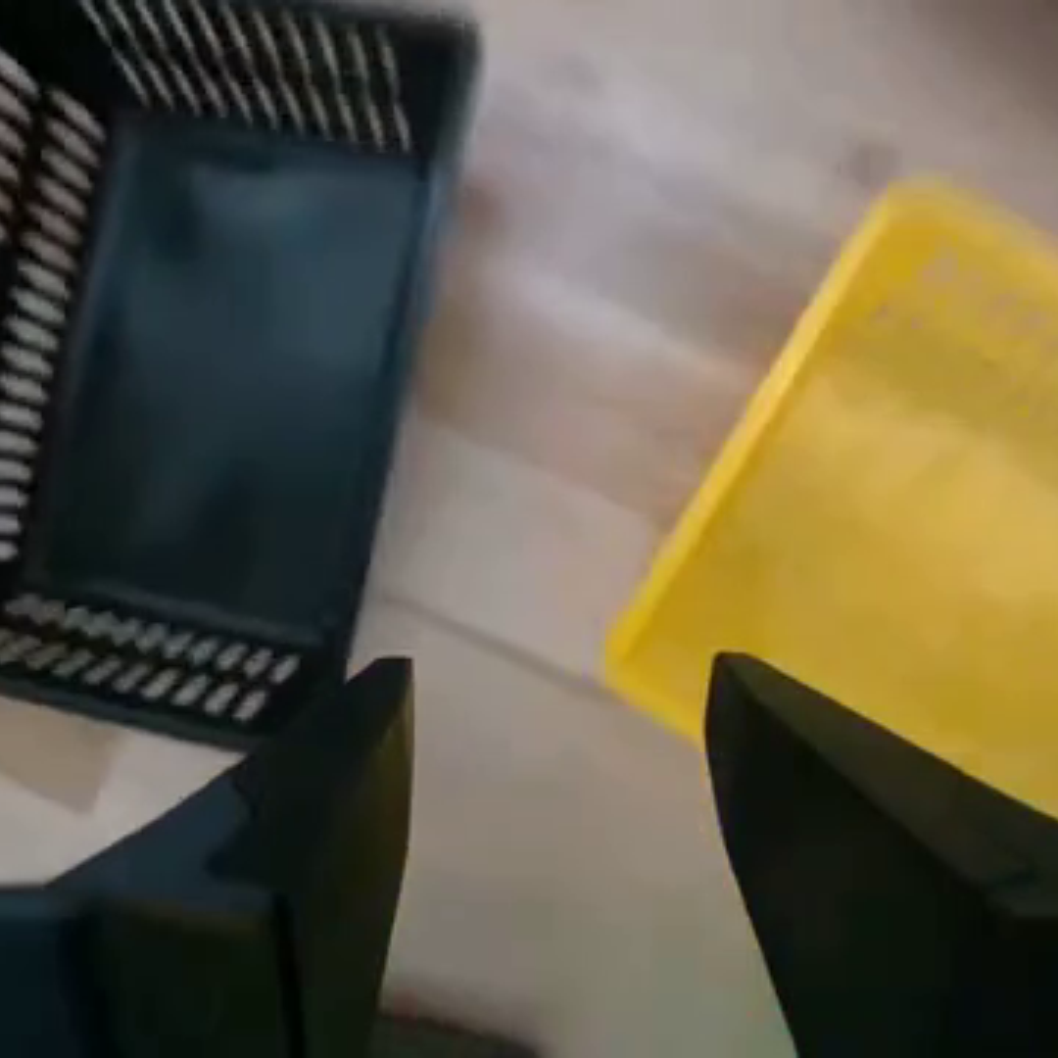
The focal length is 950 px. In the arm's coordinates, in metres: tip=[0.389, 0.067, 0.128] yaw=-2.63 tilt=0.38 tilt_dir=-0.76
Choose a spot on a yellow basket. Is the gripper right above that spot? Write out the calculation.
Yellow basket: at (1024, 574)
Going straight down, the gripper lands at: (573, 606)
Offset right in the image ≈ 0.110 m
Offset up in the image ≈ 0.008 m
Image right, in the arm's axes = (cos(yaw), sin(yaw)) = (cos(-2.63), sin(-2.63)) = (-0.872, -0.490)
Image up, in the arm's axes = (-sin(yaw), cos(yaw)) = (0.490, -0.872)
Move = offset right × image right + offset up × image up = 0.110 × (-0.872, -0.490) + 0.008 × (0.490, -0.872) = (-0.092, -0.061) m
Goal = tip + move = (0.389, 0.067) + (-0.092, -0.061) = (0.297, 0.006) m
Distance to move = √((-0.092)² + (-0.061)²) = 0.110 m
Lined up (within 0.02 m)? 0.110 ≥ 0.02, so no
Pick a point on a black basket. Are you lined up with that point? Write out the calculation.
Black basket: at (174, 415)
Going straight down, the gripper lands at: (573, 606)
Offset right in the image ≈ -0.102 m
Offset up in the image ≈ 0.048 m
Image right, in the arm's axes = (cos(yaw), sin(yaw)) = (cos(-2.63), sin(-2.63)) = (-0.872, -0.490)
Image up, in the arm's axes = (-sin(yaw), cos(yaw)) = (0.490, -0.872)
Move = offset right × image right + offset up × image up = -0.102 × (-0.872, -0.490) + 0.048 × (0.490, -0.872) = (0.112, 0.008) m
Goal = tip + move = (0.389, 0.067) + (0.112, 0.008) = (0.501, 0.075) m
Distance to move = √(0.112² + 0.008²) = 0.112 m
Lined up (within 0.02 m)? 0.112 ≥ 0.02, so no
